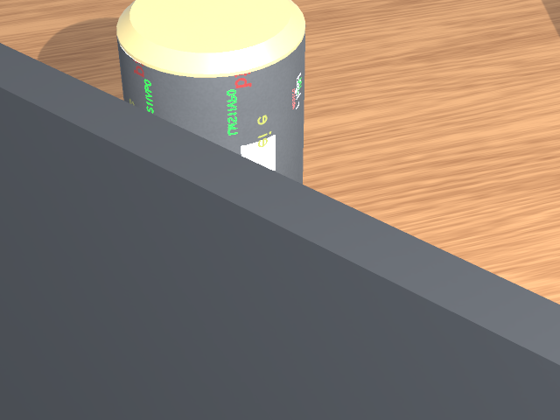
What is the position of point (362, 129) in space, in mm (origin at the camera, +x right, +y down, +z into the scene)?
(38, -36, 485)

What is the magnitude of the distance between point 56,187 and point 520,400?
98 millimetres

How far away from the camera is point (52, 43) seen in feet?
1.784

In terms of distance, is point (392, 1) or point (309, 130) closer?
point (309, 130)

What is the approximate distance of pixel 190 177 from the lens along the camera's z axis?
17.7 centimetres

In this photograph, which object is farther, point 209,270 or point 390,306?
point 209,270

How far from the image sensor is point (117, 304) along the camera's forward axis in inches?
8.41

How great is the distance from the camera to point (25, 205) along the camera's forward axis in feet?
0.709

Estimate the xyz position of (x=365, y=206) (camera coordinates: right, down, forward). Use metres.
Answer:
(0.035, -0.002, 0.442)

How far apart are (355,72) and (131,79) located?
0.805 ft

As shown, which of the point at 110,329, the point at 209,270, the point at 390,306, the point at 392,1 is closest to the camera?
the point at 390,306

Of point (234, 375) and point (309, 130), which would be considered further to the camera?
point (309, 130)

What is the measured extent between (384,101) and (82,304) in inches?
11.92

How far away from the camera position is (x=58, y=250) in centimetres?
21.7

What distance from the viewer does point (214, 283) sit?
0.616ft

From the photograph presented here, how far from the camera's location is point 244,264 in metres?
0.179

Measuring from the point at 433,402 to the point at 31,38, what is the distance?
0.427 metres

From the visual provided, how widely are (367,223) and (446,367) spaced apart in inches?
1.01

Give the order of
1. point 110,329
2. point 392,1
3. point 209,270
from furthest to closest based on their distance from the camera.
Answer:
point 392,1, point 110,329, point 209,270

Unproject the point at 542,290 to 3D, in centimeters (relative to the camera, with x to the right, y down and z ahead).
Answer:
(9.9, 3.0, 40.3)

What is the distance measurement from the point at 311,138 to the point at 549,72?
0.431 feet

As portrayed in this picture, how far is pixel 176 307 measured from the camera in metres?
0.200

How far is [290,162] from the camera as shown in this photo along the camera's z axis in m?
0.312
